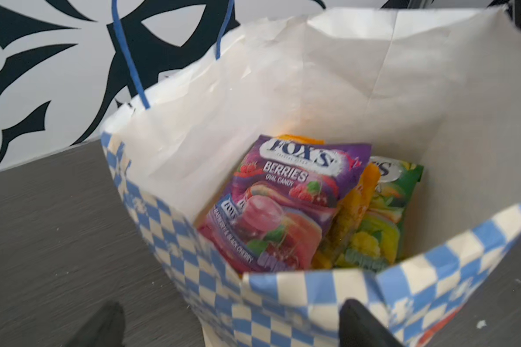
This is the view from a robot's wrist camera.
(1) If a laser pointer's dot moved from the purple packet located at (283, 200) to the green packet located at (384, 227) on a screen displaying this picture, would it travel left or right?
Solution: right
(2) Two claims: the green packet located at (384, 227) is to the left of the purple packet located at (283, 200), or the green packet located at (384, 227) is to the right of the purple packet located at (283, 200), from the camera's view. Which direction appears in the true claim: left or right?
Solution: right
